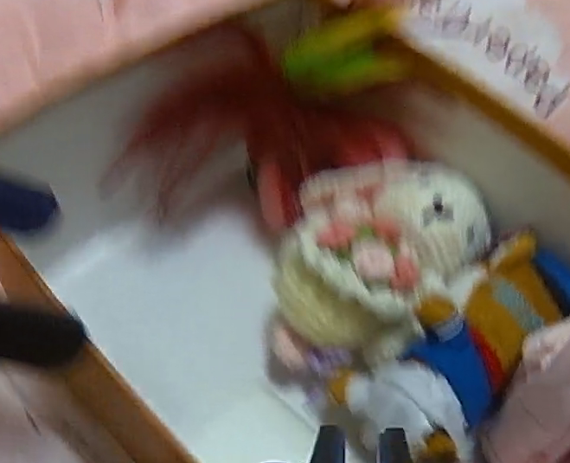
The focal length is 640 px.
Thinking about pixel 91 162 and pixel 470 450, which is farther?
pixel 91 162

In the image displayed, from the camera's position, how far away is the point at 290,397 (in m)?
0.31

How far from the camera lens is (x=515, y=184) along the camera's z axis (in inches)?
11.67

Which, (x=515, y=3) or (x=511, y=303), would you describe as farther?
(x=515, y=3)

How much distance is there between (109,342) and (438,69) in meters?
0.21

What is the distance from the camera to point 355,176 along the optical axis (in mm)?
316

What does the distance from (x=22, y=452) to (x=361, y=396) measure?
0.564ft

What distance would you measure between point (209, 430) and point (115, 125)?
15.4 cm

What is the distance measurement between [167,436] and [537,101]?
1.084 feet

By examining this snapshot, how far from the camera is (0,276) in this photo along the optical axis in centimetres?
25.2

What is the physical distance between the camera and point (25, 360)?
140 mm

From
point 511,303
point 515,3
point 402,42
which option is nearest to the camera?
point 511,303

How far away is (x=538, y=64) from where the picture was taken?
15.80 inches

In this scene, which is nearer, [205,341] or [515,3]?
[205,341]

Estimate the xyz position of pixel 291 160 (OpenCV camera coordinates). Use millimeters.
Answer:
(3, -36, 325)

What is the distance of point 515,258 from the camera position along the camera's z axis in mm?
283

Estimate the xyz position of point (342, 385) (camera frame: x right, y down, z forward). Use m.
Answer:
(0.025, 0.068, 0.279)

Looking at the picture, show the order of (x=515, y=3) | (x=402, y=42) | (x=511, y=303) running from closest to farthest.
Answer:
(x=511, y=303), (x=402, y=42), (x=515, y=3)

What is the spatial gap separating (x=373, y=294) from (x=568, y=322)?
0.280 feet

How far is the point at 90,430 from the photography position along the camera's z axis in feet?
0.98

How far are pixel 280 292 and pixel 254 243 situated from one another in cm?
7.3

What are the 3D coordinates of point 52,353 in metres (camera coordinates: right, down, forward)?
(-0.056, 0.028, 0.145)

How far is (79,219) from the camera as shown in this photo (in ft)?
1.09
